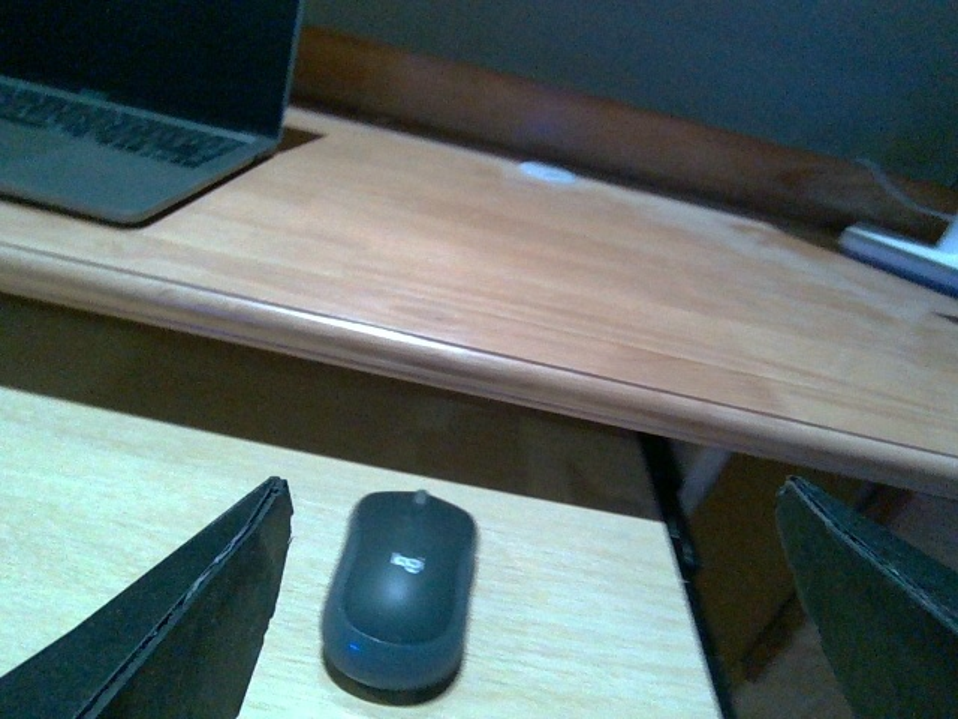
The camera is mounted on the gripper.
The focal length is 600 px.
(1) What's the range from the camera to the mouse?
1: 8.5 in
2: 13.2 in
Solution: 1
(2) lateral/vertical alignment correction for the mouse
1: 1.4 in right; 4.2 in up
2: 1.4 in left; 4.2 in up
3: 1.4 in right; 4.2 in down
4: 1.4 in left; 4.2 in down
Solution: 4
